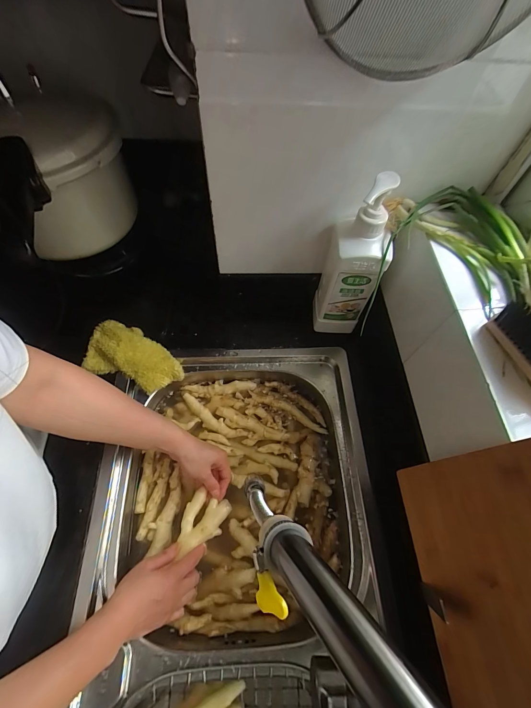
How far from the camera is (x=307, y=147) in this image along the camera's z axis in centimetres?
37.9

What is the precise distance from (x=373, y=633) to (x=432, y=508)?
25.7 cm

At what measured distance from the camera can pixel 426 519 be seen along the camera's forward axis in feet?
1.116

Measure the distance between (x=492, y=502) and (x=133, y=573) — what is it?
42.1cm

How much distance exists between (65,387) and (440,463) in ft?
1.421

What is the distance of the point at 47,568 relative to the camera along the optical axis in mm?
388

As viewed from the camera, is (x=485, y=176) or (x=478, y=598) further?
(x=485, y=176)

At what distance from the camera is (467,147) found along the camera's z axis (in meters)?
0.394

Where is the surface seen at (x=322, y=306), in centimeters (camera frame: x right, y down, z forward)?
(9.7, -8.2, 52.5)

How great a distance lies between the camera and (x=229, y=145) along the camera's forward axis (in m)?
0.369

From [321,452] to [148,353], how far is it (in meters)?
0.352

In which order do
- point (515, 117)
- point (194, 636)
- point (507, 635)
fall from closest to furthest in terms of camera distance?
point (507, 635) < point (515, 117) < point (194, 636)

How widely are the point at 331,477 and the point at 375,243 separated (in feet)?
1.258

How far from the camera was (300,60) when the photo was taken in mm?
308

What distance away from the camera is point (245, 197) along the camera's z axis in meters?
0.428

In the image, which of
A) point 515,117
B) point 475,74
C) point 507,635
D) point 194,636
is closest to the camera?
point 507,635

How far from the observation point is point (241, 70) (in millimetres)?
313

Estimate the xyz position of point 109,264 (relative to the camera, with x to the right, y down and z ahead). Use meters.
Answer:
(-0.309, -0.179, 0.610)

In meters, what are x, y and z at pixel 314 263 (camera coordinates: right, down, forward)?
(0.087, -0.160, 0.544)

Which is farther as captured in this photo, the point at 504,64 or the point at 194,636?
the point at 194,636

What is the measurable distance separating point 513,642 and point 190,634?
382 mm

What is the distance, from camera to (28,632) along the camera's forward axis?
35.1 cm

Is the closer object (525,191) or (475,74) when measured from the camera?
(475,74)
